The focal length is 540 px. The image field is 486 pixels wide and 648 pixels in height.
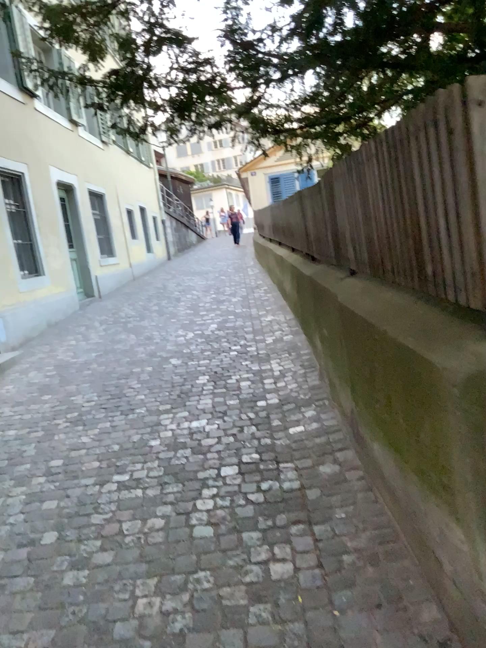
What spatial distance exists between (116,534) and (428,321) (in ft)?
5.45

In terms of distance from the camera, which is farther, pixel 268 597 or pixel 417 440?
pixel 268 597

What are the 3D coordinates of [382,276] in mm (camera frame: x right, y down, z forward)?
(660, -193, 2541)

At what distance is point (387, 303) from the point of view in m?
2.22

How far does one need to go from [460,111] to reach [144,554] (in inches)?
79.6

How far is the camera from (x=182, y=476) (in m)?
2.93

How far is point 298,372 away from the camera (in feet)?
14.4

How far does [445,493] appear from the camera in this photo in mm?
1583

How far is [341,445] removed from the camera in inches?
119

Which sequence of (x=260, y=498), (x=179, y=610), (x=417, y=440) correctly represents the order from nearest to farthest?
(x=417, y=440)
(x=179, y=610)
(x=260, y=498)

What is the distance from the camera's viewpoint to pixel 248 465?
2.95m

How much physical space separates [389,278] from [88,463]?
2035 millimetres

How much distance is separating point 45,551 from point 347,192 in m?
2.26

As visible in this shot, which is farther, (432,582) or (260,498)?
(260,498)

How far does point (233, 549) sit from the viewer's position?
7.38 ft

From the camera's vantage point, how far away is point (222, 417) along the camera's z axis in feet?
12.0

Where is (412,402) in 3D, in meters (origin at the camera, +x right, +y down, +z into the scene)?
(0.56, 0.28, 1.76)

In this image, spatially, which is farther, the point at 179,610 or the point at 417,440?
the point at 179,610

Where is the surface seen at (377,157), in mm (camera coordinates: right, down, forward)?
(537, -635, 2143)

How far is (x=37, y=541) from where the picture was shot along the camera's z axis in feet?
8.10

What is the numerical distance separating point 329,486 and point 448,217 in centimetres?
157

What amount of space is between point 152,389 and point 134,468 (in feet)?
4.58

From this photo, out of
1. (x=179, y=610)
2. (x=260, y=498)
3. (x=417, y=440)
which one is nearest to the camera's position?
(x=417, y=440)
